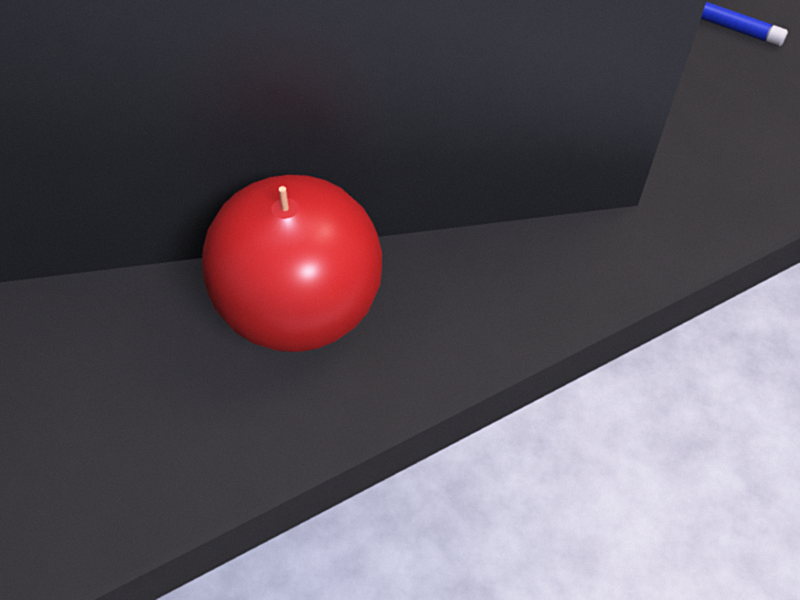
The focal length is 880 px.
farther from camera: point column 401, row 94 or point column 775, row 288? Return JSON. -> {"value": "point column 775, row 288"}
Report the depth value at point column 622, row 302. (Unit: m) Return JSON. -> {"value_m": 0.373}
What's the depth of point column 470, row 160 in this frame, in m? Return JSON. -> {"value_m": 0.363}
Could you estimate how far point column 311, row 137 is from the camera, in m? Return JSON. -> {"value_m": 0.339}
